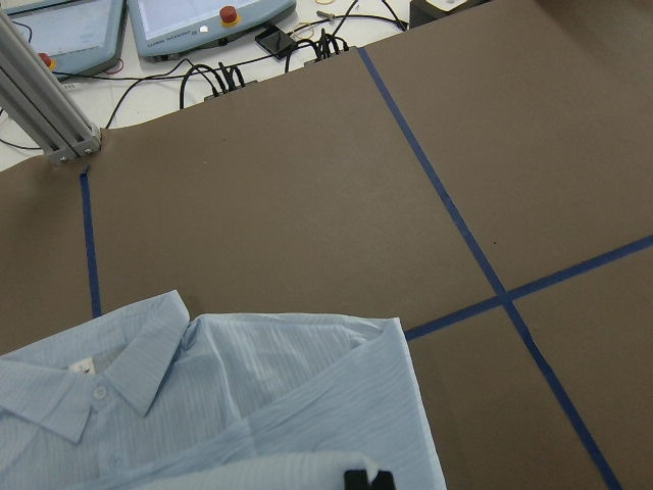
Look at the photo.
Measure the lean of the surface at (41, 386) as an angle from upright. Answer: approx. 85°
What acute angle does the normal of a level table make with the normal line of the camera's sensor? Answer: approx. 30°
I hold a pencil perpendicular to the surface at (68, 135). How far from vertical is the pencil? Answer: approx. 90°
